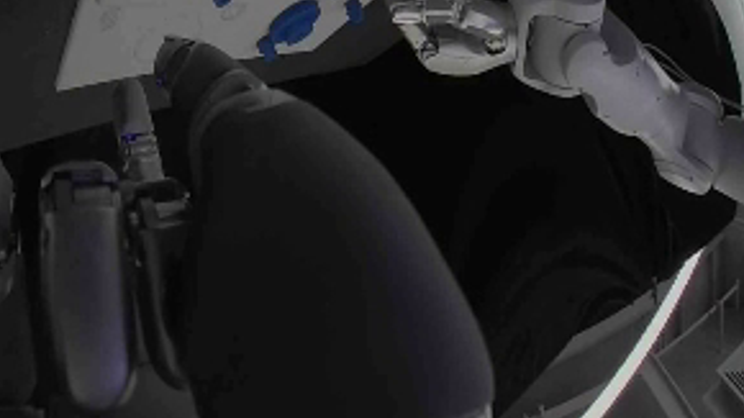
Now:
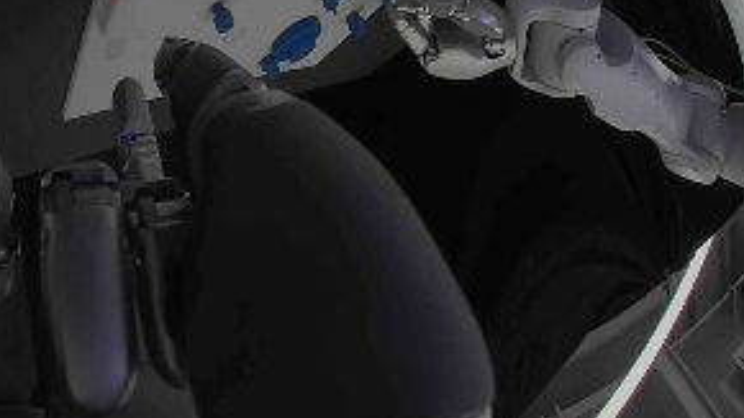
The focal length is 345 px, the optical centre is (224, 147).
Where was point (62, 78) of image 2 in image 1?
[56, 47]
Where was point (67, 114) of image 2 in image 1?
[60, 85]
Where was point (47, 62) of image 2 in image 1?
[40, 30]
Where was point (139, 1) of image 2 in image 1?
out of view
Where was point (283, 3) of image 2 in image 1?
out of view
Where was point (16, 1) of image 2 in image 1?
out of view
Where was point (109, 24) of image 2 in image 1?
out of view
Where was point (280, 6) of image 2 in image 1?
out of view
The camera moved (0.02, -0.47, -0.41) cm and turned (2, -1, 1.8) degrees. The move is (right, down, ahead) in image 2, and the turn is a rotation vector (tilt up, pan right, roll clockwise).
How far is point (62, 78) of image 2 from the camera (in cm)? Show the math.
Same point in image 1: (56, 47)
Lens distortion: too large to triangulate
Estimated depth ≈ 23.2 cm
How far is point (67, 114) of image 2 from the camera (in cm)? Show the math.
Same point in image 1: (60, 85)
Lens distortion: too large to triangulate
Estimated depth ≈ 26.7 cm
